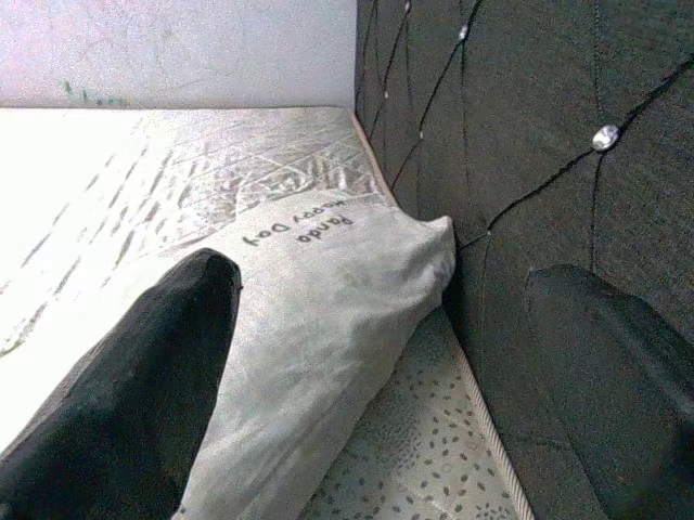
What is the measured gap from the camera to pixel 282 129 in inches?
46.74

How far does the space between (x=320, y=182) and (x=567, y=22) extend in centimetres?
65.6

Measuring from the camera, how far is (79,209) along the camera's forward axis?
2.763ft

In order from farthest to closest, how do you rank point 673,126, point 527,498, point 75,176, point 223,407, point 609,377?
1. point 75,176
2. point 527,498
3. point 223,407
4. point 673,126
5. point 609,377

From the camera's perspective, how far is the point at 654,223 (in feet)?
0.88

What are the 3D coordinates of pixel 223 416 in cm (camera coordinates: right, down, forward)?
(-9.4, 12.2, 33.4)

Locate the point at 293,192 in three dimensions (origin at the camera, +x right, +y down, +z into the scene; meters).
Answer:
(-0.113, -0.132, 0.921)

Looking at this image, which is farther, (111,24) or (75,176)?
(111,24)

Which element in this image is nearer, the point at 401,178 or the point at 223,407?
the point at 223,407

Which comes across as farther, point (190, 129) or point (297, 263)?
point (190, 129)

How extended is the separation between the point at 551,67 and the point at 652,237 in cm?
17.3

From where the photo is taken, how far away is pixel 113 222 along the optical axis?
0.81 meters

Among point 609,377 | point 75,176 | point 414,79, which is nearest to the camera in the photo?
point 609,377

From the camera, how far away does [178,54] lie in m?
1.24

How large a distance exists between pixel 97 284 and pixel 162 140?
55.9 centimetres

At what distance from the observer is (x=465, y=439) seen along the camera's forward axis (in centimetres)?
48.1

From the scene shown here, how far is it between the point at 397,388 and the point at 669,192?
361 mm

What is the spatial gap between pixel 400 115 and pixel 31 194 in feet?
2.46

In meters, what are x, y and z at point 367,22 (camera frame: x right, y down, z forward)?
(0.047, -0.567, 1.069)

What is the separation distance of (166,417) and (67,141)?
125.9 centimetres

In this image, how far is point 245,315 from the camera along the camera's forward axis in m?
0.40

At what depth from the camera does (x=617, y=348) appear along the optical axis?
0.07 metres

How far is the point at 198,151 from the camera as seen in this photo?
3.496ft
